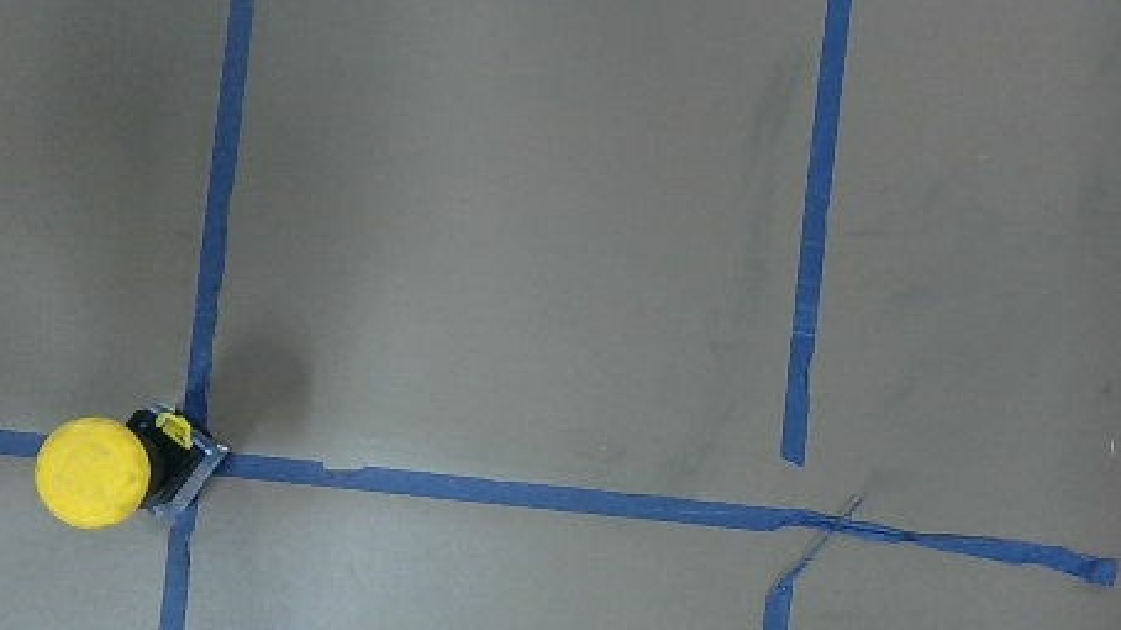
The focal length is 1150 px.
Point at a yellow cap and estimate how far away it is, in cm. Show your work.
Pixel: (92, 465)
Edges: (92, 418), (92, 527)
Size in the image = 527 - 418 = 109 px
Actual size ≈ 3.8 cm
Depth = focal length * actual size / size in the image = 1150 * 3.8 / 109 = 40.1 cm
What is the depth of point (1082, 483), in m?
0.464
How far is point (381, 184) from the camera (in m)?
0.465
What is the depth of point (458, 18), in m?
0.465
